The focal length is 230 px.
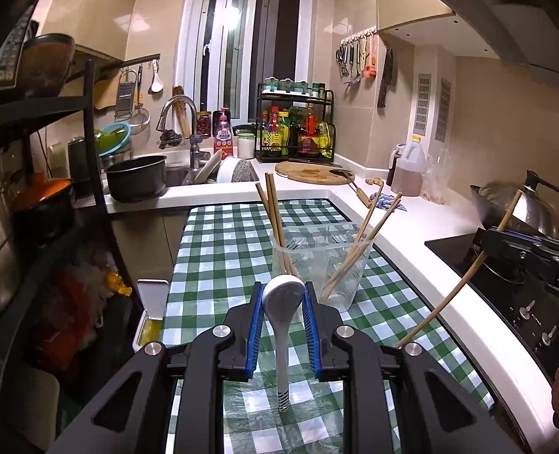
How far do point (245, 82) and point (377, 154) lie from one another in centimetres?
84.5

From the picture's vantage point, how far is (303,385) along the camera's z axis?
249 mm

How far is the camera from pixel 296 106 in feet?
3.772

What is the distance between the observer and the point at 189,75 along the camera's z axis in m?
1.039

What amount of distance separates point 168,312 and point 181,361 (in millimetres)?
336

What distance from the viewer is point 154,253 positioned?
0.764 m

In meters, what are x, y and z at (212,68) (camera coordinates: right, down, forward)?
(-0.393, -0.924, 1.041)

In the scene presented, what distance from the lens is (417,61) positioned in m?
0.674

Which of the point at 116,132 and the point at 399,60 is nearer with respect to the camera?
the point at 399,60

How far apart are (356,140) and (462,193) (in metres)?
0.549

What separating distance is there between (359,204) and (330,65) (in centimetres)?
95.7

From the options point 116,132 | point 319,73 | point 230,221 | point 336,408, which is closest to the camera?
point 336,408

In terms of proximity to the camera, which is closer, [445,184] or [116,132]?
[445,184]

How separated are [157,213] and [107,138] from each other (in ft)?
1.790

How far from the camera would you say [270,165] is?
1059 millimetres

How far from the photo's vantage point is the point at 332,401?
0.224 metres

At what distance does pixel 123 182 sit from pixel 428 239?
2.874ft

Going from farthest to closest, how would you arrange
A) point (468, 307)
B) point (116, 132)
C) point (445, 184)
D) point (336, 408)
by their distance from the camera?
1. point (116, 132)
2. point (445, 184)
3. point (468, 307)
4. point (336, 408)

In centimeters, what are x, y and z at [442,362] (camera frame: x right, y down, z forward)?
(27.0, 22.6, 25.2)

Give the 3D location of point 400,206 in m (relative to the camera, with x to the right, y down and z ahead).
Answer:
(0.410, -0.070, 0.688)

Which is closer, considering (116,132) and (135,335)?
(135,335)

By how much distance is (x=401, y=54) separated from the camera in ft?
2.198

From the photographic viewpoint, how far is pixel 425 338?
301 mm
